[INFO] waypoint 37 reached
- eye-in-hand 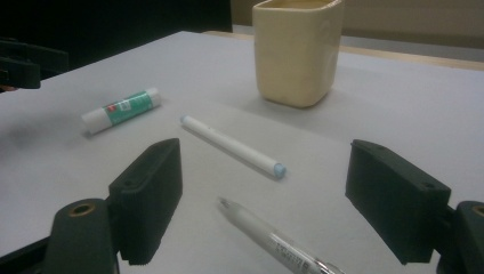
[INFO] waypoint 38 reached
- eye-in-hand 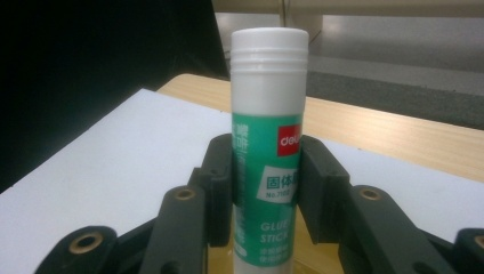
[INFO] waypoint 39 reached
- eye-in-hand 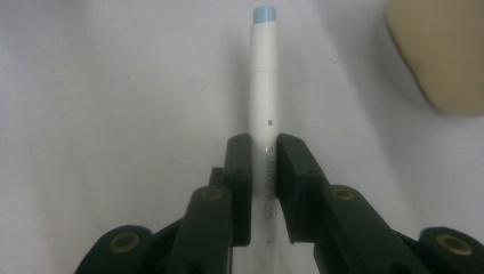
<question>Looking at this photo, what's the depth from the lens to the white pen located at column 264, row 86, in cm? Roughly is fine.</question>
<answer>About 8 cm.</answer>
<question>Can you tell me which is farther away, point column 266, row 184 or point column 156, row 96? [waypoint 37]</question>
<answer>The more distant is point column 156, row 96.</answer>
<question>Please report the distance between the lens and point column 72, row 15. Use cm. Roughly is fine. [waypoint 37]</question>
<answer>79 cm or so.</answer>
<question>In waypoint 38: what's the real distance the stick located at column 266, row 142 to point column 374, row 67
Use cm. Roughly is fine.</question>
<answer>Roughly 166 cm in a straight line.</answer>
